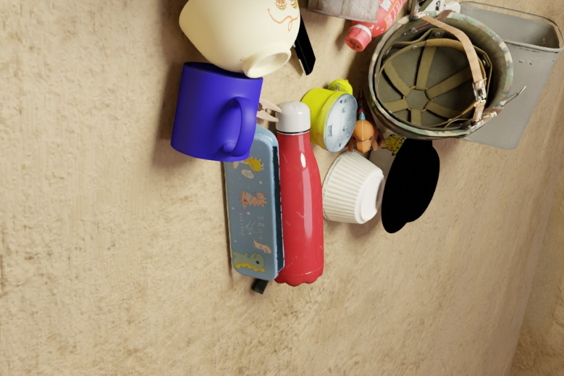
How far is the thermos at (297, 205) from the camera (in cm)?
85.8
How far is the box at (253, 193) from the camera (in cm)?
79.1
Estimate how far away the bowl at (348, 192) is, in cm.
103.6
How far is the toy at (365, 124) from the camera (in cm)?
98.3
